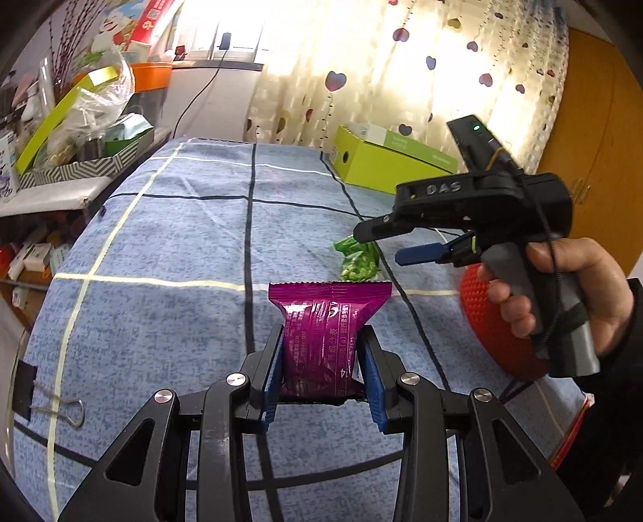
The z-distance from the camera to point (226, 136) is 65.6 cm.
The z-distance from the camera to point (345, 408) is 15.4 cm.
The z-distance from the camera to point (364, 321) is 10.5 cm.
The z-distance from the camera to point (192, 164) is 36.1 cm.
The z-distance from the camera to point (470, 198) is 12.2 cm.
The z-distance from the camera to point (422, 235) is 38.4 cm.
